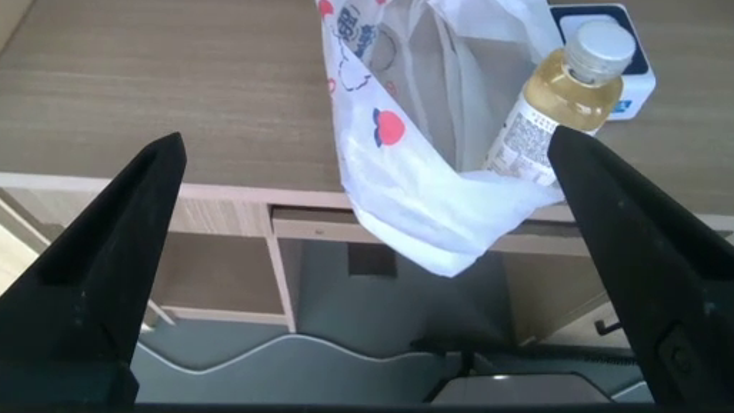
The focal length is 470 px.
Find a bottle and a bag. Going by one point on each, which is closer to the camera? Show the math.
Bottle: at (573, 87), depth ≈ 31.5 cm
Bag: at (440, 35), depth ≈ 53.3 cm
Depths: 31.5 < 53.3
Closer: bottle
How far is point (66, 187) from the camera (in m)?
0.444
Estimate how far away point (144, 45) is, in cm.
53.1
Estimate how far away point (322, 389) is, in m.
0.964
